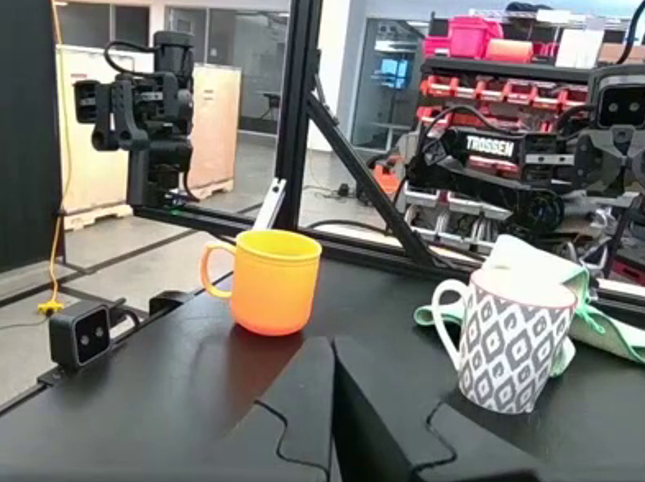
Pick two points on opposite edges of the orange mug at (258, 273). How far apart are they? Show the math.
Physical size ≈ 10.5 cm
Edges: (249, 329), (265, 230)
Size in the image = √((265 - 249)² + (329 - 230)²) = 100 px
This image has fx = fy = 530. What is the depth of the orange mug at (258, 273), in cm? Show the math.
Distance from the camera = focal length × physical size / size in the image = 530 × 10.5 / 100 = 55.6 cm
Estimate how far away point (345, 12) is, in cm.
441.8
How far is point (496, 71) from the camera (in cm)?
227.8
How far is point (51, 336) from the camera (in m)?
0.44
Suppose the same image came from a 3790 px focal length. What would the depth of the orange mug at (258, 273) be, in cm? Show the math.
Distance from the camera = focal length × physical size / size in the image = 3790 × 10.5 / 100 = 397.9 cm
